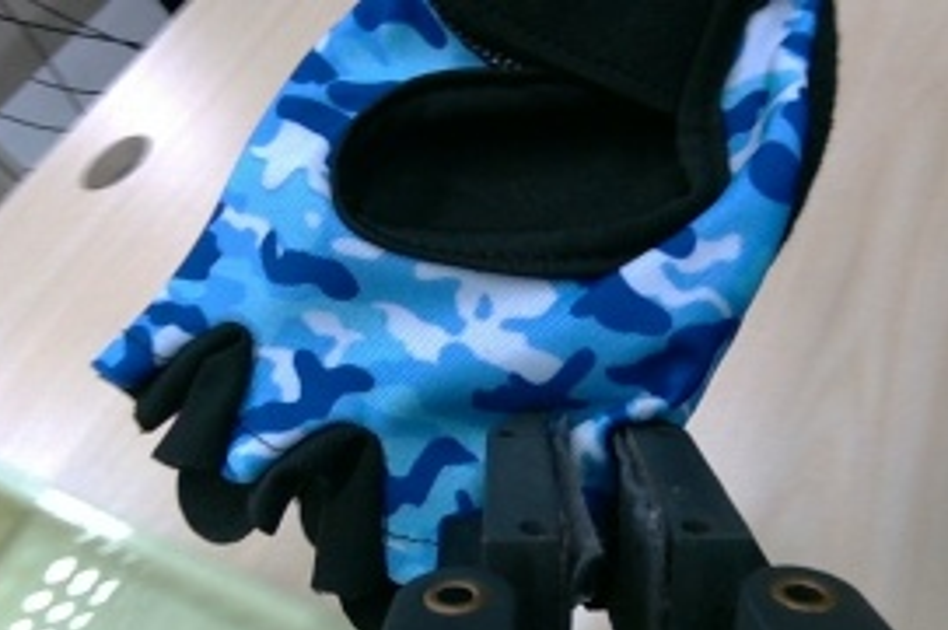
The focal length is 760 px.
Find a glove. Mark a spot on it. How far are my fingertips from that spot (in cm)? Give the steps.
Where the fingertips would meet: at (586, 470), depth ≈ 11.4 cm
Glove: at (487, 246), depth ≈ 9.1 cm
Forward = object depth − fingertip depth = 9.1 − 11.4 = -2.3 cm
Right of the fingertips ≈ -1.4 cm
Down from the fingertips ≈ -2.8 cm
Distance = √(forward² + right² + down²) = √((-2.3)² + (-1.4)² + (-2.8)²) = 3.9 cm
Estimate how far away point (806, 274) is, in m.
0.26
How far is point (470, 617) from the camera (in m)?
0.07
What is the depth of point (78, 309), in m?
0.39
